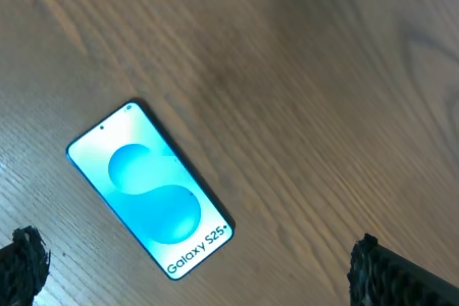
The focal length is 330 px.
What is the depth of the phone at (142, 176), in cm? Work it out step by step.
Real span ≈ 15.5 cm
Edge pixels: (100, 122), (206, 257)
Span in the image = √((206 − 100)² + (257 − 122)²) = 172 px
Depth = focal length × real span / span in the image = 330 × 15.5 / 172 = 29.7 cm
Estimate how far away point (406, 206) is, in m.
0.361
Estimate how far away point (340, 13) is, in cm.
32.5
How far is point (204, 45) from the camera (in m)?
0.299
